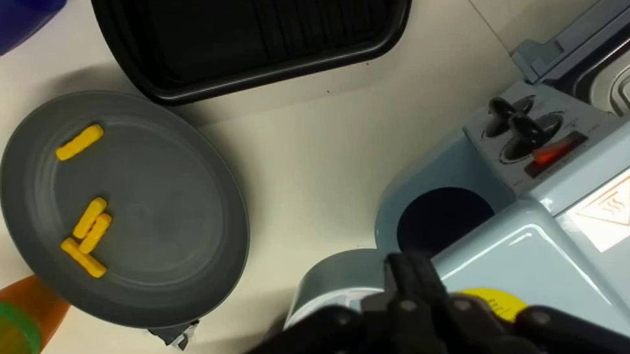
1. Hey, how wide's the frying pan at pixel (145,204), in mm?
About 251 millimeters.
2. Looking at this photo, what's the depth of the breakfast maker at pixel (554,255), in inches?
About 9.4 inches.
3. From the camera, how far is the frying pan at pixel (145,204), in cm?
About 48.3 centimeters.
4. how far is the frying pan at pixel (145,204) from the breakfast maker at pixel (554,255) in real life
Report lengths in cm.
About 38.5 centimeters.
